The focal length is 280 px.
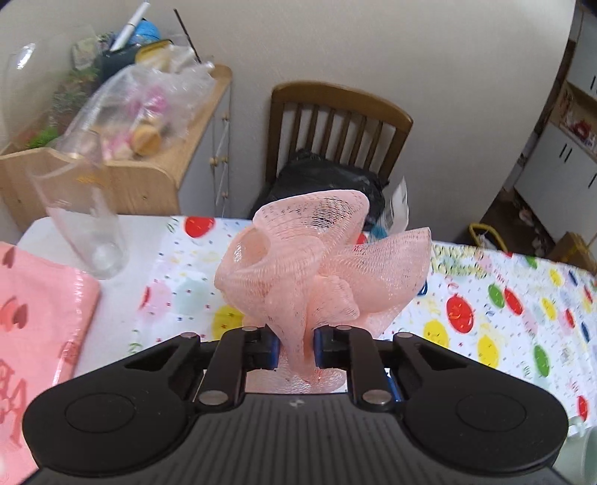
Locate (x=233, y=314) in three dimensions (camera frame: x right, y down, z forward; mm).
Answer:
(-60, 63, 259)

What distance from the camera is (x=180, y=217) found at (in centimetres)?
33.4

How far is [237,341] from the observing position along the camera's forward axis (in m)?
0.090

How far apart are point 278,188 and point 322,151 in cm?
24.2

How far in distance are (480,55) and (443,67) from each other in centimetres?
17.9

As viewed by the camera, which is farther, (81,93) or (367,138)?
(367,138)

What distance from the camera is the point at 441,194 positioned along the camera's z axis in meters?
1.147

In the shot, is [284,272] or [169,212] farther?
[169,212]

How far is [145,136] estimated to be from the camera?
1.132 feet

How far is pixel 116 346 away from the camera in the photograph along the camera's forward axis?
0.698 ft

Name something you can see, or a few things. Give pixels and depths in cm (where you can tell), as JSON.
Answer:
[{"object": "wooden chair", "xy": [339, 97], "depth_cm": 77.9}, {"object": "bath sponge", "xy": [320, 261]}, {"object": "counter", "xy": [485, 283], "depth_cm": 34.1}, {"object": "clear glass", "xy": [89, 223]}, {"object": "pink towel", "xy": [37, 298]}]

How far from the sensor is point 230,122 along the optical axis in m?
0.859

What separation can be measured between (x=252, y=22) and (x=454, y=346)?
2.924 ft

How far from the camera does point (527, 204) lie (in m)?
1.968

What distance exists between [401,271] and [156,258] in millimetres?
259

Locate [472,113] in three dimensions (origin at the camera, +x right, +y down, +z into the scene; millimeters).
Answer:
(690, -530, 839)

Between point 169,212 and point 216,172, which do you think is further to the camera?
point 216,172

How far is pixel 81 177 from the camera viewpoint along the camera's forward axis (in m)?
0.179
